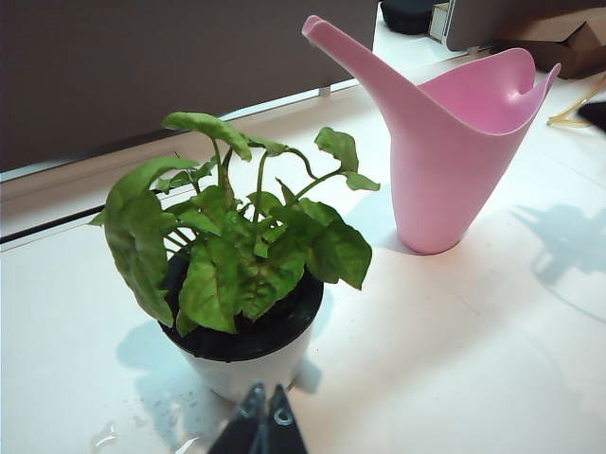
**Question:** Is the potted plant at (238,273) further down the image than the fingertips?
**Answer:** no

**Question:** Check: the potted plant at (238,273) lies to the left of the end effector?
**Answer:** yes

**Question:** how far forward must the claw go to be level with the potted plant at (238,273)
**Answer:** 142 mm

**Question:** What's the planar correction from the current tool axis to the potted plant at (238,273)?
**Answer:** 35 mm left, then 66 mm down

